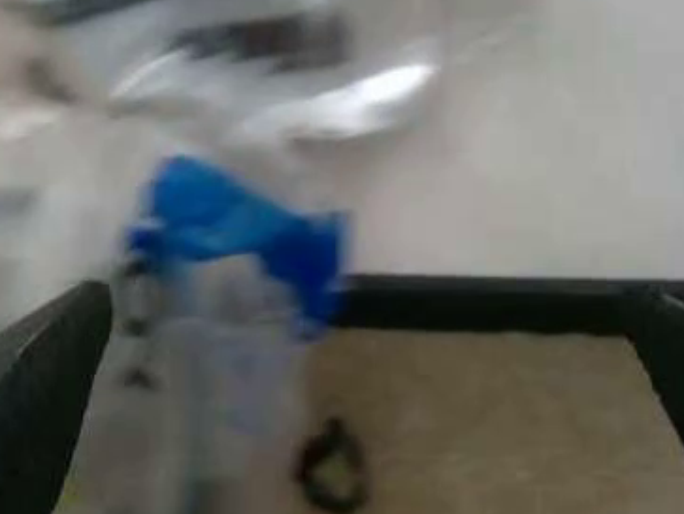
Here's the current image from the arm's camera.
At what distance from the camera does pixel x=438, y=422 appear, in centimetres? approx. 51.2cm
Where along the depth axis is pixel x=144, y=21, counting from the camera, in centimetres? approx. 35.4cm
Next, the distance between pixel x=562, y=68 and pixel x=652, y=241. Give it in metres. approx. 0.146m
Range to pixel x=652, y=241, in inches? approx. 18.9in
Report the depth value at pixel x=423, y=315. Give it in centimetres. approx. 54.3cm
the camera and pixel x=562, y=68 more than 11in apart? yes
